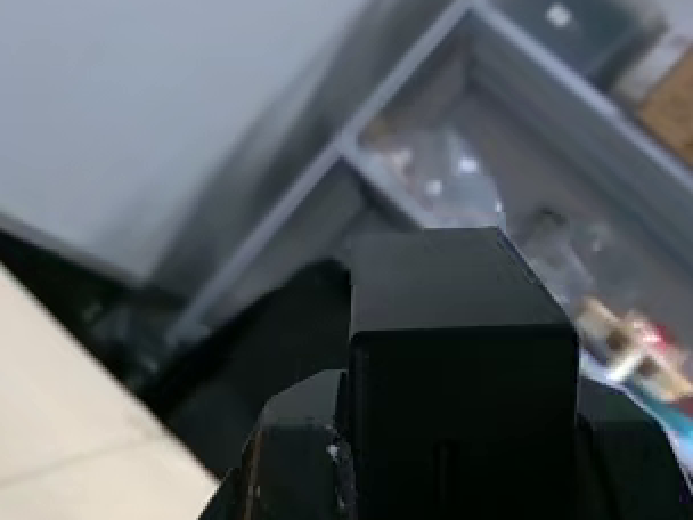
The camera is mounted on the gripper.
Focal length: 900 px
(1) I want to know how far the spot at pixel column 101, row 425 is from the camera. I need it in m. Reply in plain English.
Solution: The z-distance from the camera to the spot at pixel column 101, row 425 is 0.668 m.
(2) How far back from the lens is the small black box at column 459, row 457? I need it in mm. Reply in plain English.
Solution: The z-distance from the camera to the small black box at column 459, row 457 is 79 mm.
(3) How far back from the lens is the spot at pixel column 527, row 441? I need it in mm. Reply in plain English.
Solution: The distance from the camera to the spot at pixel column 527, row 441 is 79 mm.
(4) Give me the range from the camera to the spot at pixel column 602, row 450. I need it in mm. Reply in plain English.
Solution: The spot at pixel column 602, row 450 lies at roughly 76 mm from the camera.
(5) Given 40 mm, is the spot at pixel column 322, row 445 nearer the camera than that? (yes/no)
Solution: No
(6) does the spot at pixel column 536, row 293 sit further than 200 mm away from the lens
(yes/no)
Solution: No
